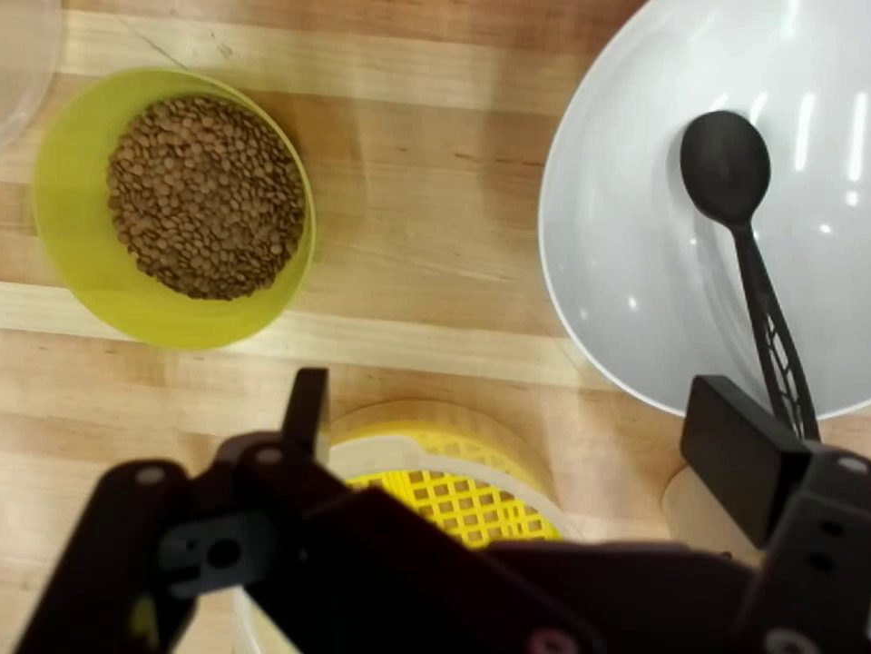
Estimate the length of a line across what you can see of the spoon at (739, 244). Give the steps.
True size ~ 11.5 cm
Edges: (715, 112), (766, 387)
Size in pixels = sqrt((766 - 715)**2 + (387 - 112)**2) = 280 px
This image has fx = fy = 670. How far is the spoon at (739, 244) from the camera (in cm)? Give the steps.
Depth = focal length * true size / size in pixels = 670 * 11.5 / 280 = 27.5 cm
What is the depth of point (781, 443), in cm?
12.7
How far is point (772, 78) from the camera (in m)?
0.273
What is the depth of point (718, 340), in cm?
29.0
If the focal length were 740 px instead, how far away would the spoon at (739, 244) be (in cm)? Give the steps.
Depth = focal length * true size / size in pixels = 740 * 11.5 / 280 = 30.4 cm
